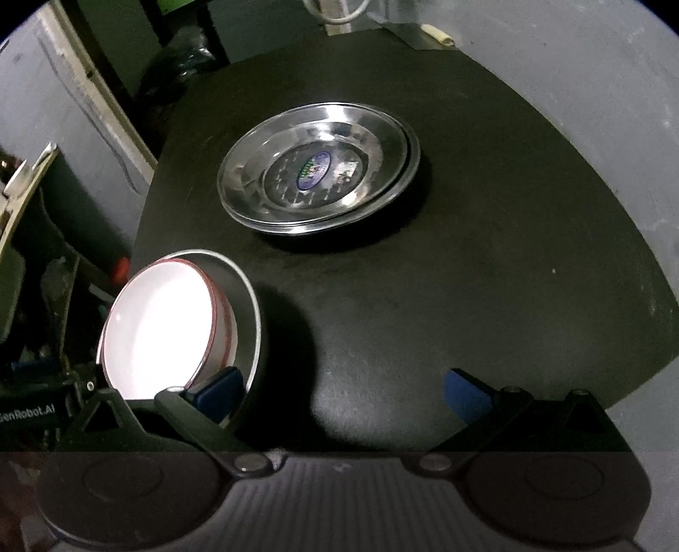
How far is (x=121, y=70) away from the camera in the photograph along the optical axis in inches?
42.22

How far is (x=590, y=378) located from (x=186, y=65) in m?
1.937

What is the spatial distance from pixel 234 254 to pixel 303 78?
1.037 feet

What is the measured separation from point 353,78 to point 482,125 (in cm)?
19.4

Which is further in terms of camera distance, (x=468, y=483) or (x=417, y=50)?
(x=417, y=50)

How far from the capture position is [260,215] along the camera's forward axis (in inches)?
8.62

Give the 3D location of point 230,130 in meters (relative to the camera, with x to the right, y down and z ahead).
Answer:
(-0.143, -0.207, 0.339)

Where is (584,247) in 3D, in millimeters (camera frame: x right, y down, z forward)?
(190, -37, 193)

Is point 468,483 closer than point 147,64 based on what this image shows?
Yes

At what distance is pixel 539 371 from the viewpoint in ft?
0.532

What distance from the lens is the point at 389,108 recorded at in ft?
0.997

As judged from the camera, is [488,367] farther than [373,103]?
No

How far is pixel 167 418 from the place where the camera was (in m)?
0.073

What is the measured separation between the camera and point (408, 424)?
16.4 cm

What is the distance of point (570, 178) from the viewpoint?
0.738 ft

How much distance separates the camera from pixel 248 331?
0.157m

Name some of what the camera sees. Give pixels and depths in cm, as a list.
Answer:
- bench (488,276): 19.7 cm
- white red-rimmed bowl (161,327): 15.1 cm

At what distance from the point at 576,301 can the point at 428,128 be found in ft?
0.704
